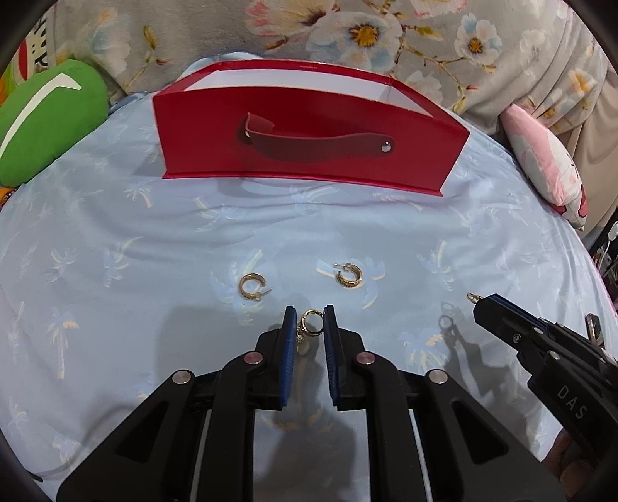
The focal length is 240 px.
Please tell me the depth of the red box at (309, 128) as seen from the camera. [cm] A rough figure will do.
Approx. 19 cm.
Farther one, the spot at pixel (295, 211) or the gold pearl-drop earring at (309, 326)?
The spot at pixel (295, 211).
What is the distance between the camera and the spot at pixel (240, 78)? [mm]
Approx. 323 mm.
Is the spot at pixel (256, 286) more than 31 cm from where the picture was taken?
No.
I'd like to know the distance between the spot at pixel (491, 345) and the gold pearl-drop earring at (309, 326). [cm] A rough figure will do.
Approx. 15 cm.
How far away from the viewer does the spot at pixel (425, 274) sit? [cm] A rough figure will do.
Approx. 18 cm.
